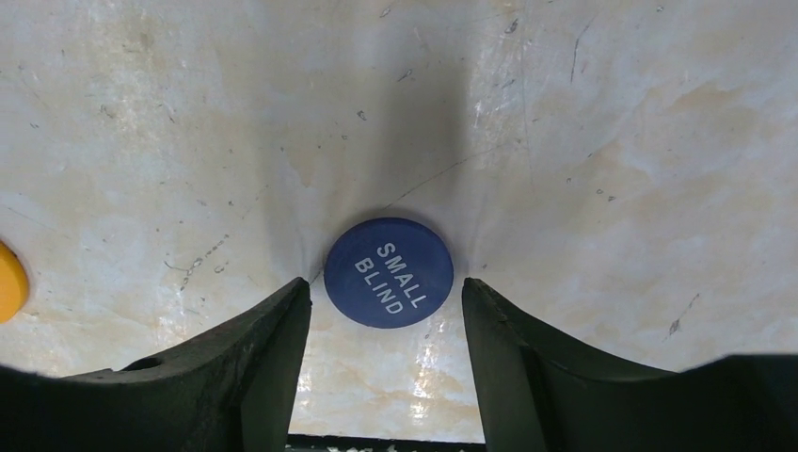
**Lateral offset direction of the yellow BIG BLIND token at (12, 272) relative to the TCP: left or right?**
left

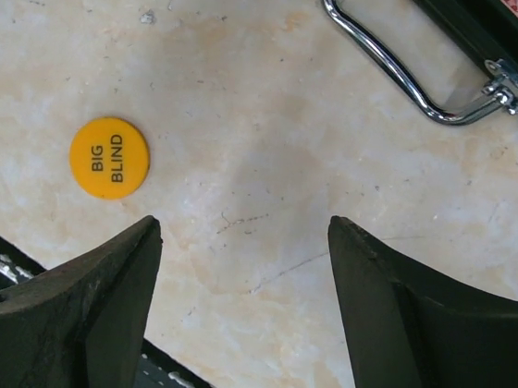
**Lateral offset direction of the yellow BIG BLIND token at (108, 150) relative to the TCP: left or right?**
left

